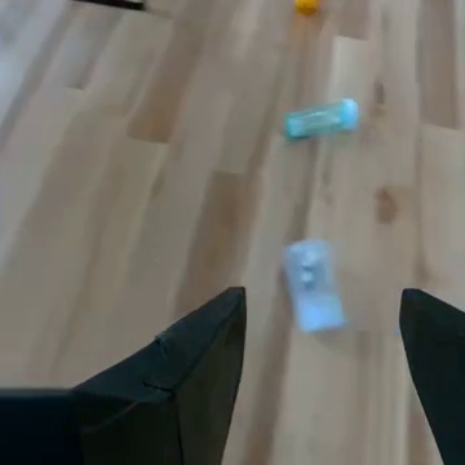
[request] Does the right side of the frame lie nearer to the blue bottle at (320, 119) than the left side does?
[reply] yes
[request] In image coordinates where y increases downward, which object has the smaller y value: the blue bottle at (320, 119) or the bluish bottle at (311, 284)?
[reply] the blue bottle
